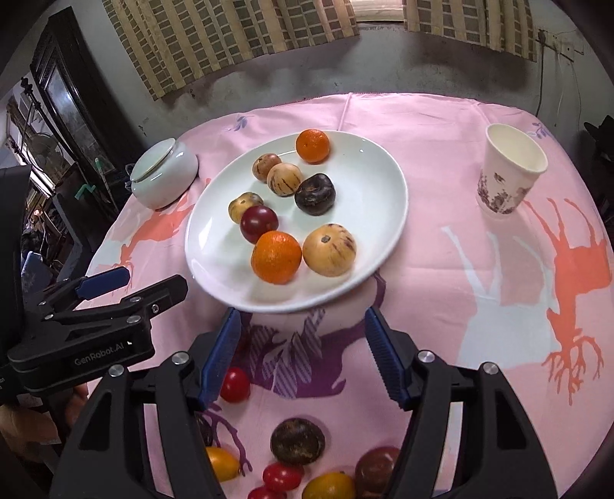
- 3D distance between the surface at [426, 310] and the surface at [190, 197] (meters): 0.364
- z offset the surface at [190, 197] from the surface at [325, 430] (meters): 0.202
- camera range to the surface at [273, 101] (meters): 0.836
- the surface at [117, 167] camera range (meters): 0.997
